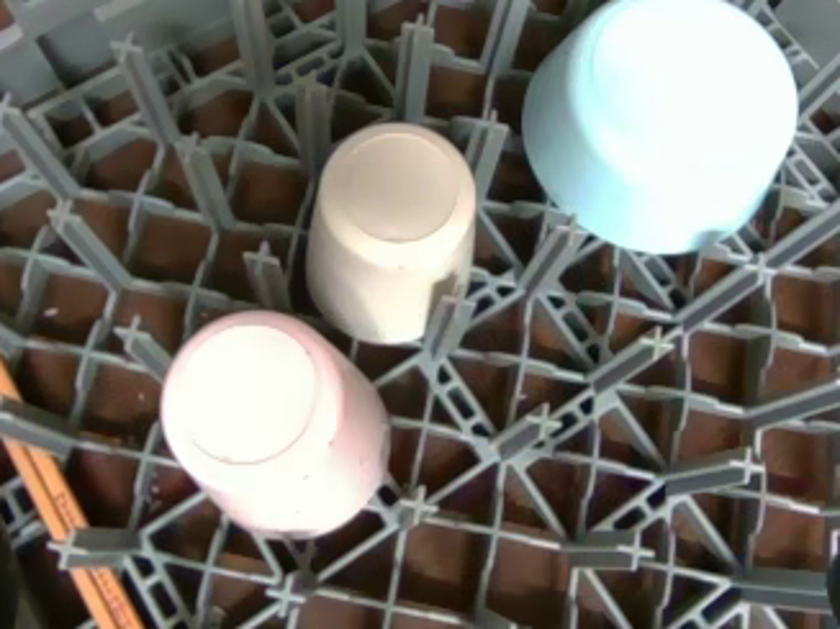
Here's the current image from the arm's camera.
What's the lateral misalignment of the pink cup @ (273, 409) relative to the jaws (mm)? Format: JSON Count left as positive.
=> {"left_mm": 43}
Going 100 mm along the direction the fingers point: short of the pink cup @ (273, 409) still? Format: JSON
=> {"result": true}
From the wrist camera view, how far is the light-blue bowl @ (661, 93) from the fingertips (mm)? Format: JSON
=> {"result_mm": 283}
